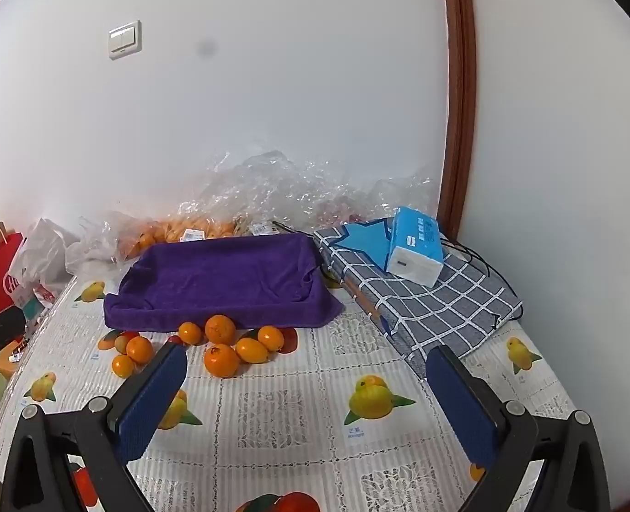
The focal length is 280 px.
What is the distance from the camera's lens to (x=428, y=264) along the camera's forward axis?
42.7cm

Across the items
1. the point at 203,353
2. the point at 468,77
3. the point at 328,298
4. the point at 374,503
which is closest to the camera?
the point at 374,503

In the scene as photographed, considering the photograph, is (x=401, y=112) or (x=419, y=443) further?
(x=401, y=112)

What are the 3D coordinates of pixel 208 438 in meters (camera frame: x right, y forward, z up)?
(-0.115, 0.243, -0.197)

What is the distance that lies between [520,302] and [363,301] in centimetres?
27.0

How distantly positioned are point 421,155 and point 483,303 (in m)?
0.432

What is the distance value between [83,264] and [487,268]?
96.8 cm

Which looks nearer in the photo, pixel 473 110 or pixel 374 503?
pixel 374 503

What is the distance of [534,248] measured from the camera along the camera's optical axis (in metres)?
0.455

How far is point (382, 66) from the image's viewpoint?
540mm

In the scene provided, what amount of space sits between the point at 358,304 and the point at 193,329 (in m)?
0.248

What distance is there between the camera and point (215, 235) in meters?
0.568

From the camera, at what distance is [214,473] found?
20.9cm

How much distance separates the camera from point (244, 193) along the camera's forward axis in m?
0.621

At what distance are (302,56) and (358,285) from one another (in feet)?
1.664

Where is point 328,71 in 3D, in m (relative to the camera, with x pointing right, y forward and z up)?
(0.034, 0.538, 0.418)

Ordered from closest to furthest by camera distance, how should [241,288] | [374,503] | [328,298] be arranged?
[374,503]
[328,298]
[241,288]

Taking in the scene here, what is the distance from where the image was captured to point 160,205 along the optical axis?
0.635m

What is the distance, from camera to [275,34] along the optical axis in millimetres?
477

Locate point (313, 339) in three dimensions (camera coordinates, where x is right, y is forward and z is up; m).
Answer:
(-0.002, 0.376, -0.115)

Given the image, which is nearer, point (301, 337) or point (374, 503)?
point (374, 503)

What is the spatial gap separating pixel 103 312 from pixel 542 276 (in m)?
0.855

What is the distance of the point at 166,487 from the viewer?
0.184 m
